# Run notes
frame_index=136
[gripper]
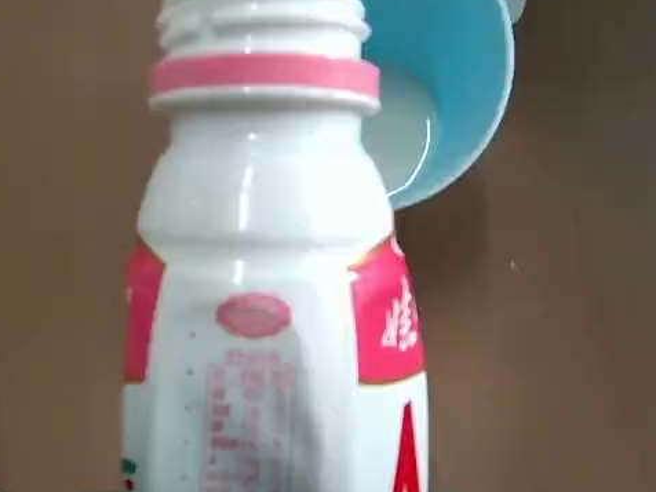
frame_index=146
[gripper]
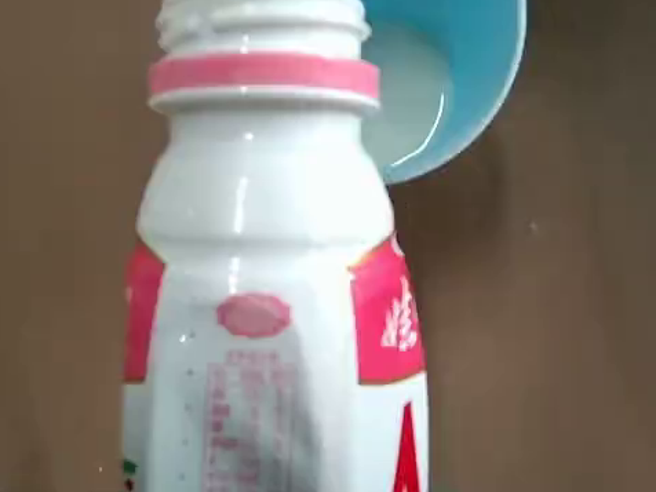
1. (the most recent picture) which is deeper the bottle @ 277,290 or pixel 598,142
Pixel 598,142.
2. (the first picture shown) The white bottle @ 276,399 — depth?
It's roughly 82 millimeters from the lens.
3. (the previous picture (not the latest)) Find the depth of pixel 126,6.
Depth: 229 millimeters.
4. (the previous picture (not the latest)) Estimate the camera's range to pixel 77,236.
226 millimeters from the camera.
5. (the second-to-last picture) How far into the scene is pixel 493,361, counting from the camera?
211 millimeters or so.
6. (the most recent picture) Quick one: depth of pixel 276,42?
The camera is 89 millimeters from pixel 276,42.
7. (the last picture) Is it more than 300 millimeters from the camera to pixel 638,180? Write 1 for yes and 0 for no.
0
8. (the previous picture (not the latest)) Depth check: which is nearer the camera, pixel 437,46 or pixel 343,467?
That's pixel 343,467.
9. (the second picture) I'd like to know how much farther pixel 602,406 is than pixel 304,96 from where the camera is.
Looks like 119 millimeters.
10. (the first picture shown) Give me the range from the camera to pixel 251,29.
It's 89 millimeters away.
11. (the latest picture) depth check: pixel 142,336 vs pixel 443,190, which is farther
Pixel 443,190 is further.
